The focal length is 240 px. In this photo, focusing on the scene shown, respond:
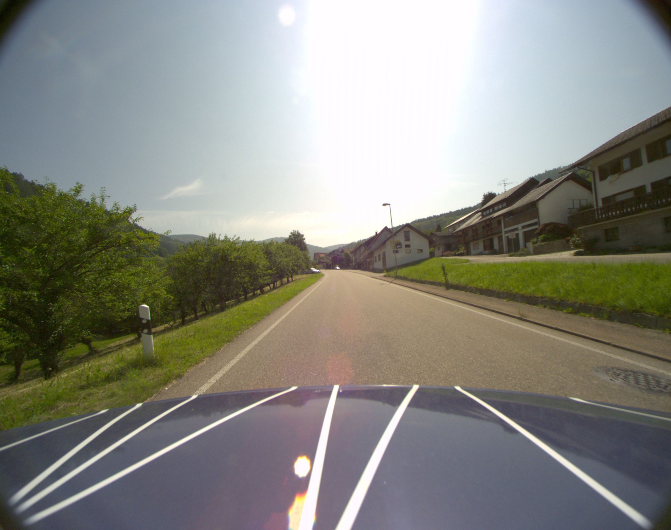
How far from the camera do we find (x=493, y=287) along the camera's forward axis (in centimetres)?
994

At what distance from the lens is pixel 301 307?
32.6ft

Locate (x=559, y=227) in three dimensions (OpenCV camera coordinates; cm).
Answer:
(2456, -446, 2601)

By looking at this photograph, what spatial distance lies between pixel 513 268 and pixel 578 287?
14.6ft

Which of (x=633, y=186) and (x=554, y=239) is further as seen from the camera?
(x=554, y=239)

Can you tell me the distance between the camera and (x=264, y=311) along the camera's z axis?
30.0ft

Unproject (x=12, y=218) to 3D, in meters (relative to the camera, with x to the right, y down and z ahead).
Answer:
(-7.83, -1.18, 5.68)

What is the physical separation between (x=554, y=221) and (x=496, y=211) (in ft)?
36.3

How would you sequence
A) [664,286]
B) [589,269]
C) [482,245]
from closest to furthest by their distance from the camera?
[664,286] < [589,269] < [482,245]

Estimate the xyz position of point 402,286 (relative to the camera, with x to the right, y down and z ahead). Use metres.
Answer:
(4.82, 1.37, 17.23)

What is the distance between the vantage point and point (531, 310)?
7.47m

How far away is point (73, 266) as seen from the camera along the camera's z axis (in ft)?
18.8

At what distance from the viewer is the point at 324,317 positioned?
7882 millimetres

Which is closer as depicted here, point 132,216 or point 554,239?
point 132,216

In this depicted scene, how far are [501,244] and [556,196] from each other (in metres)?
10.4

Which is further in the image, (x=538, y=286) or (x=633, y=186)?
(x=633, y=186)

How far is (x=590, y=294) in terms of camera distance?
249 inches

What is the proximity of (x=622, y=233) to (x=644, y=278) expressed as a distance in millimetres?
16868

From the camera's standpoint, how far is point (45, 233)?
19.1 feet

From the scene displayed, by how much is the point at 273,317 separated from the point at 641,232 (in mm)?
24453

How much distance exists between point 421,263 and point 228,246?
3315cm

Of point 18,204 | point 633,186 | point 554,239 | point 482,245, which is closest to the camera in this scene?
point 18,204

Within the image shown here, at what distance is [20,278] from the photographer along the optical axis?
15.1 ft
